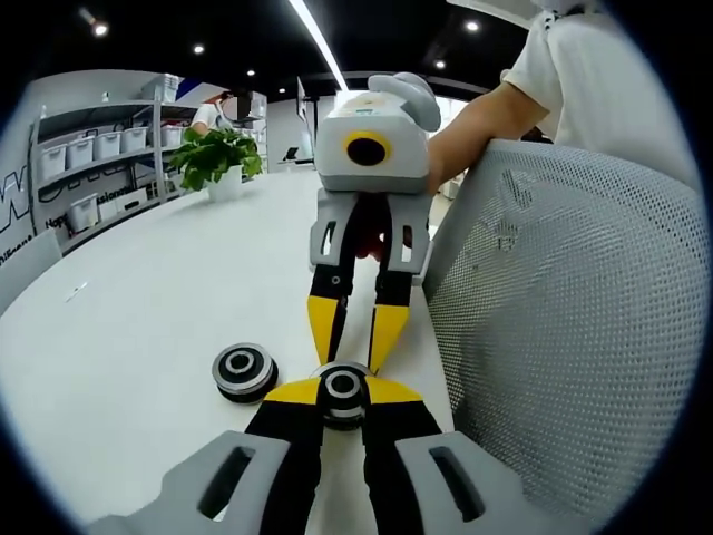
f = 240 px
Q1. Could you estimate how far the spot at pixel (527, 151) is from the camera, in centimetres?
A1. Around 16.4 cm.

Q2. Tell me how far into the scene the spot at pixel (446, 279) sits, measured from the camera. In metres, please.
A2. The camera is 0.244 m from the spot at pixel (446, 279).

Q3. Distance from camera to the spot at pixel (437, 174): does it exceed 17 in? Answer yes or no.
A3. No.

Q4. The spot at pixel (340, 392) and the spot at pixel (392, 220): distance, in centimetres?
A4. 11.7 cm or so.

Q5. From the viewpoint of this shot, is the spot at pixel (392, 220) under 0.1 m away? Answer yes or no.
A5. No.

